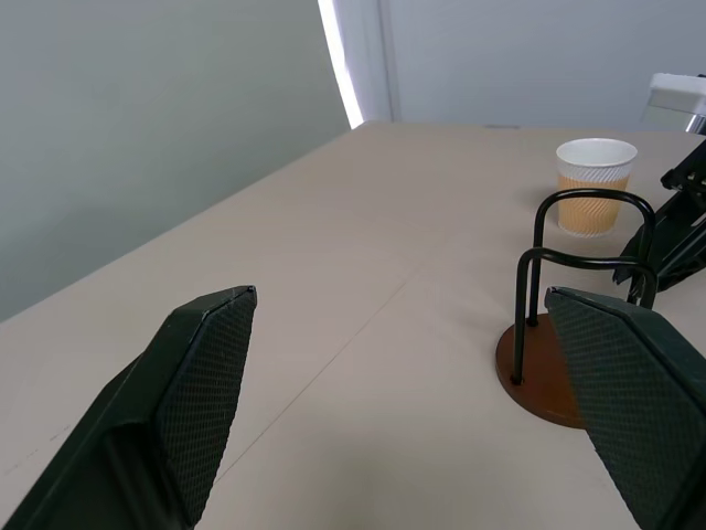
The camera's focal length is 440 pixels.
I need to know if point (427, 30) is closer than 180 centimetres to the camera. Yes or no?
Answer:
Yes.
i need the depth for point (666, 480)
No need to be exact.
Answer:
6 centimetres.
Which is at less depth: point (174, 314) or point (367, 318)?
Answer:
Point (174, 314).
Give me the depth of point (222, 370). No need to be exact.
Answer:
8 centimetres.
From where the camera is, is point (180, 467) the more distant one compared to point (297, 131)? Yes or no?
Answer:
No.
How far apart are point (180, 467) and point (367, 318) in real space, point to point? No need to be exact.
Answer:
32 centimetres.
